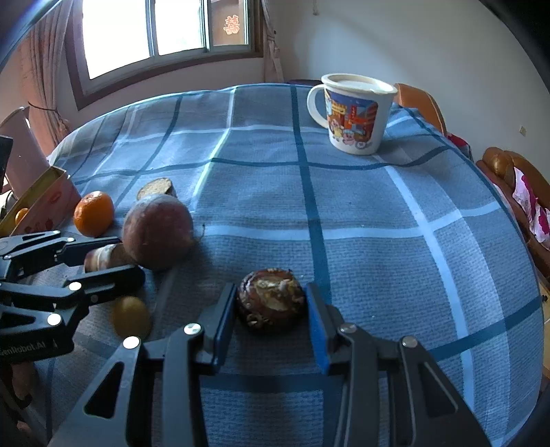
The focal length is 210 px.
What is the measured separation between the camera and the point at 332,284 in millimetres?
130

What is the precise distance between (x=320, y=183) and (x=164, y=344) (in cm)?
18.8

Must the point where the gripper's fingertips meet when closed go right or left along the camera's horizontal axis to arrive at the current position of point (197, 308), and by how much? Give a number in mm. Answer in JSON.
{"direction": "left", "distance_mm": 45}

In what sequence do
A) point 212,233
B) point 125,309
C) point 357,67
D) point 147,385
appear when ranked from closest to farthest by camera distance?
point 147,385
point 125,309
point 212,233
point 357,67

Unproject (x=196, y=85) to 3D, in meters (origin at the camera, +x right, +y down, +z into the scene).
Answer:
(-0.575, -1.193, 1.287)

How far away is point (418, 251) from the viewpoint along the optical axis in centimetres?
14.0

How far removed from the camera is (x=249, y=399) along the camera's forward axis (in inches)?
3.38

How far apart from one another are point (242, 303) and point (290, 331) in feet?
0.109

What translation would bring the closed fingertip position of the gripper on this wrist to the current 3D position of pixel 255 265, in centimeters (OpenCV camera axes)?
(-1.0, -1.6, 1.2)

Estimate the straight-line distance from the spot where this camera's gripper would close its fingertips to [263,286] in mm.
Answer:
24

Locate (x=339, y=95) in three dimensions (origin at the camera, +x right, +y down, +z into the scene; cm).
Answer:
(8.1, -16.1, 19.3)

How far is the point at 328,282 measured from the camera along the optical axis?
0.131m

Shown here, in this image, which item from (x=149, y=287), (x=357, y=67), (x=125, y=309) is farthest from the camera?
(x=357, y=67)

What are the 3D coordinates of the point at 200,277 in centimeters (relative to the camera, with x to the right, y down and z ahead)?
(-4.5, 2.8, 13.3)

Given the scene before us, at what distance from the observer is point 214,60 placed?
127.1cm

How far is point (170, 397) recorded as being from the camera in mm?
43

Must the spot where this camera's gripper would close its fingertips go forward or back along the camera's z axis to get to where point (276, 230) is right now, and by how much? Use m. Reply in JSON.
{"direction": "forward", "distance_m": 0.033}

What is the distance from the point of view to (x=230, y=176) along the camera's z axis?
0.208 metres

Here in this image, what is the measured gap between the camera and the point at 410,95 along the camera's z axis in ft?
2.534

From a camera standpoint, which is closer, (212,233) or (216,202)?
(212,233)

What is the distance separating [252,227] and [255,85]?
29.1 centimetres

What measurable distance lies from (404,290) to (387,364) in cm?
7.9

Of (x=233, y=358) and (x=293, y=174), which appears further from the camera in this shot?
(x=293, y=174)

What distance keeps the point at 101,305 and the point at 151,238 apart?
0.247ft

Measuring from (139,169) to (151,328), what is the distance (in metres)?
0.219

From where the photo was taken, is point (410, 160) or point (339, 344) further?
point (410, 160)

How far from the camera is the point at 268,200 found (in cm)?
18.4
